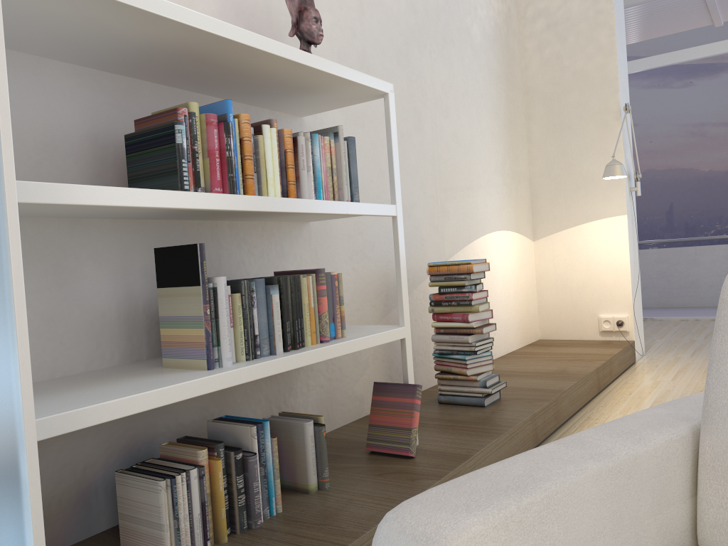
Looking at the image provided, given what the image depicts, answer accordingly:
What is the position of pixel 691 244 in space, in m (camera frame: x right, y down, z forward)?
(5.94, -0.52, 11.43)

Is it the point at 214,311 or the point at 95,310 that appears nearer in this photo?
the point at 214,311

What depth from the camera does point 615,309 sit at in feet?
15.4

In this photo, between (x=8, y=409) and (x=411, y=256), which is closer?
(x=8, y=409)

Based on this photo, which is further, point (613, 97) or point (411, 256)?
point (613, 97)

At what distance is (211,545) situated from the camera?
1.68 m

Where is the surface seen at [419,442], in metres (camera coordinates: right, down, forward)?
(0.22, 0.67, 2.48)

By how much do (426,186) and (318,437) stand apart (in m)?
1.91

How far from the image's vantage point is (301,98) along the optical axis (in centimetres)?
237

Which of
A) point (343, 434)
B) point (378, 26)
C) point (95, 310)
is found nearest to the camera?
point (95, 310)

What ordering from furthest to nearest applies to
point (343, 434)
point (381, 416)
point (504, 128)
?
point (504, 128) > point (343, 434) > point (381, 416)

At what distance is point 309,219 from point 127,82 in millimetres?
843

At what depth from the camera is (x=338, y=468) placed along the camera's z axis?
2.23 metres

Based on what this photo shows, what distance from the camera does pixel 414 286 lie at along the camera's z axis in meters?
3.39

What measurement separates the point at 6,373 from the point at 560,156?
14.8 ft

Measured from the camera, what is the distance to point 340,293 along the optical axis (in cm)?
218

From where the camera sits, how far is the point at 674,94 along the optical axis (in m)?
11.4

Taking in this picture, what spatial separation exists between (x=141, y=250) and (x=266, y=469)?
778 millimetres

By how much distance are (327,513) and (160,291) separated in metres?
0.80

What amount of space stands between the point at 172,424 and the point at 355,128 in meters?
1.63

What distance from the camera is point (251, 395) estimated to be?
235 cm

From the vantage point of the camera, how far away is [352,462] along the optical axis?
2290 millimetres

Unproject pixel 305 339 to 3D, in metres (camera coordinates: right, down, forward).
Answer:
(-0.19, 0.21, 2.02)
